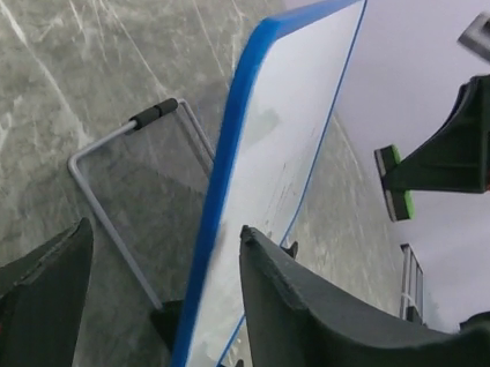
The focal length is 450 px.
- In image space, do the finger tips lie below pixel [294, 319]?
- no
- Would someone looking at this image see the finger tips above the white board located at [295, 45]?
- no
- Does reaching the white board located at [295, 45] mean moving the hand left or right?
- right
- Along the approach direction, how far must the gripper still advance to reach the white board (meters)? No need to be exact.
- about 0.05 metres
